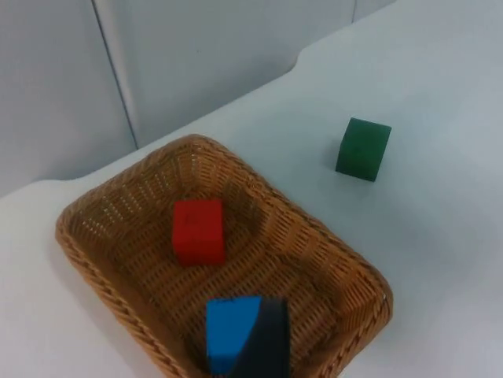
the red cube seen at 197,230 span across	5 centimetres.
estimated depth of the blue cube seen at 226,331	40 centimetres.
the basket seen at 317,224 distance from the blue cube seen at 226,331	14 centimetres.
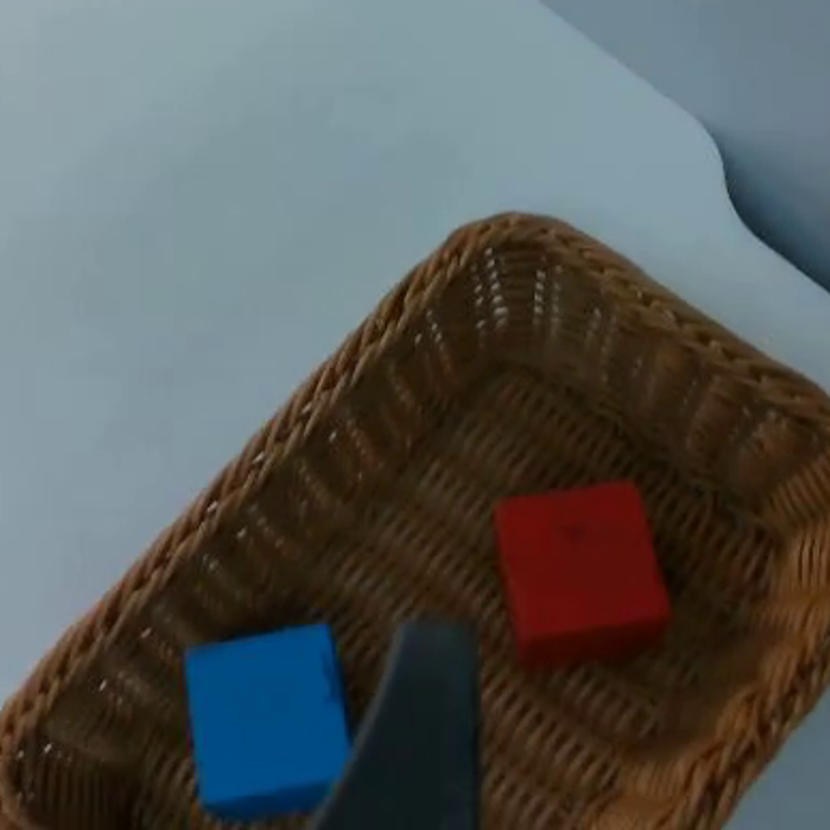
estimated depth of the red cube seen at 582,570	43 centimetres.
the red cube seen at 582,570 distance from the blue cube seen at 266,721	11 centimetres.
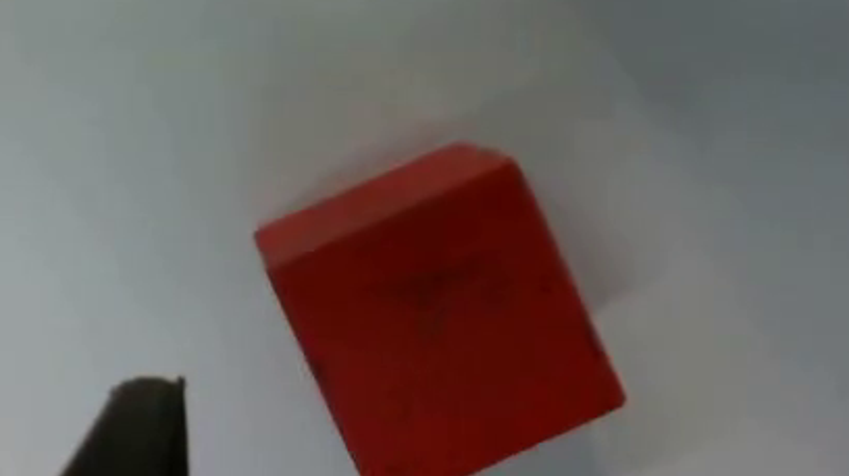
estimated depth of the red wooden cube seen at 440,319	22 centimetres.
